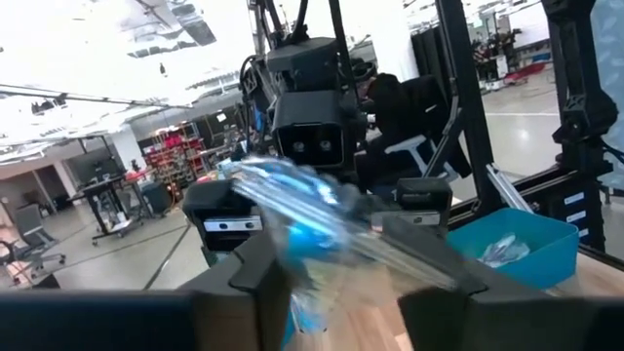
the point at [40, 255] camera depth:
4.42 m.
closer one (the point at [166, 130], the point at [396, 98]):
The point at [396, 98].
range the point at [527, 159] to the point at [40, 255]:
6.19 m.
